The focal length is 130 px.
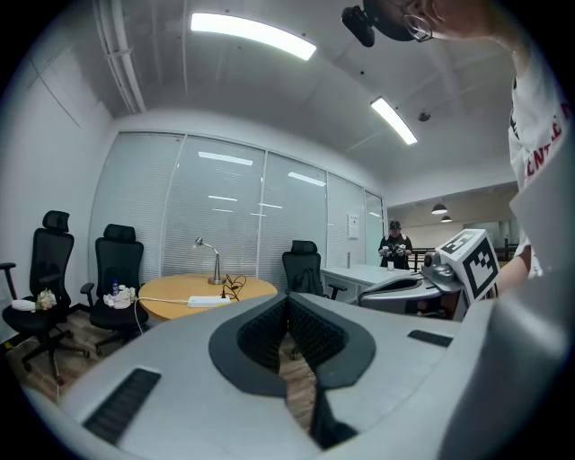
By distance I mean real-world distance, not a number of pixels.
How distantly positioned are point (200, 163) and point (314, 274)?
190.6 cm

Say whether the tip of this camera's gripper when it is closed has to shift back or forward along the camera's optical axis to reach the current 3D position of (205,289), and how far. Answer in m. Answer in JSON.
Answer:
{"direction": "forward", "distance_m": 0.722}

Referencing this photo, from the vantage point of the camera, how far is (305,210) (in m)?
1.971

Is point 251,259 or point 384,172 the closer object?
point 251,259

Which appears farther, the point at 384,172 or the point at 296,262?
the point at 384,172

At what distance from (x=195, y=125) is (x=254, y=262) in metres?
2.028

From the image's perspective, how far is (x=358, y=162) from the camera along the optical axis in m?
2.846

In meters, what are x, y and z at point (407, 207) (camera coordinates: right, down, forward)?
(3.306, -0.565, 2.953)

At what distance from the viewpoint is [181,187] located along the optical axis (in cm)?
129.3

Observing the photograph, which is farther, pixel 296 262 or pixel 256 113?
pixel 256 113

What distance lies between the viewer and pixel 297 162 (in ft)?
6.632

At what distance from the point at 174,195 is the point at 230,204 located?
660 millimetres

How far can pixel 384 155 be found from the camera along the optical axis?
3063mm

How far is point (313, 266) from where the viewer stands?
1612 mm

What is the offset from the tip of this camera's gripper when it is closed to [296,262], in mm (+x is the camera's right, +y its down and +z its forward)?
(117, 362, 1455)

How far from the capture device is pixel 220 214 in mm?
1469

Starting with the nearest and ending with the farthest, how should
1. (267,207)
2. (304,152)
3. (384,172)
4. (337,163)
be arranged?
(267,207) → (304,152) → (337,163) → (384,172)

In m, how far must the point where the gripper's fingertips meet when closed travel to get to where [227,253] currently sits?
1.532

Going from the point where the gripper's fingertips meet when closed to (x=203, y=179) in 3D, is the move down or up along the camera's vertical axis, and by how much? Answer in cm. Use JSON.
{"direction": "up", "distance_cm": 63.0}

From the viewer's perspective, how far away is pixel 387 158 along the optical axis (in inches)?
123.92

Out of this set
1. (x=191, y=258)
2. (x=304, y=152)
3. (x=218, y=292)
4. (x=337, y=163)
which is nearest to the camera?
(x=218, y=292)

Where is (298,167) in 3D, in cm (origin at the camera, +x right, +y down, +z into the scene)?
(19.4, -94.6, 201.4)

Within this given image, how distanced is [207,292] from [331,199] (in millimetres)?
2178

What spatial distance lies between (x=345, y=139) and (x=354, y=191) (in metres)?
1.321

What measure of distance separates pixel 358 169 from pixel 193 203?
129.57 inches

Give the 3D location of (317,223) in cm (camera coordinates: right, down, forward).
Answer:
(48.2, -6.9, 205.4)

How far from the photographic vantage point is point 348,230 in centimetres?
236.6
